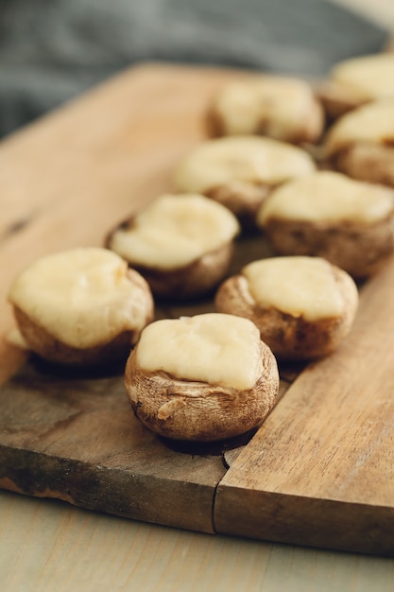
Question: Can I get the width of the cheese-topped mushroom cap located at (80, 297)? Measure in mm.
Answer: About 43 mm.

Question: From end to end, how long is the pale yellow cheese located at (241, 163)? Measure in mm.
Answer: About 51 mm.

Question: The brown mushroom located at (202, 377): how wide? Measure in mm.
Answer: About 44 mm.

Question: Does the pale yellow cheese located at (241, 163) or the brown mushroom located at (202, 377) sit farther from the camera?
Answer: The pale yellow cheese.

Question: What's the camera depth reading for the cheese-topped mushroom cap located at (80, 297)? Measure in mm.
Answer: About 408 mm.

